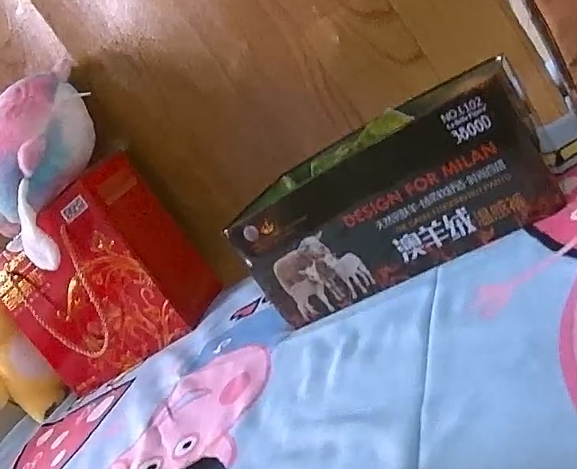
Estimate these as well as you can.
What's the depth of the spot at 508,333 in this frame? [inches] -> Approx. 9.4 inches.
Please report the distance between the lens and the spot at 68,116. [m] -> Approx. 0.583 meters.
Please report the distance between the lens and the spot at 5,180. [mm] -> Approx. 550 millimeters.
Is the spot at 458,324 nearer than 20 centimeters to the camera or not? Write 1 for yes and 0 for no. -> 0
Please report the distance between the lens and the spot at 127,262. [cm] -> Approx. 58.5 centimeters.
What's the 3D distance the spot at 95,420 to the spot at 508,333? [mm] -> Approx. 433 millimeters.
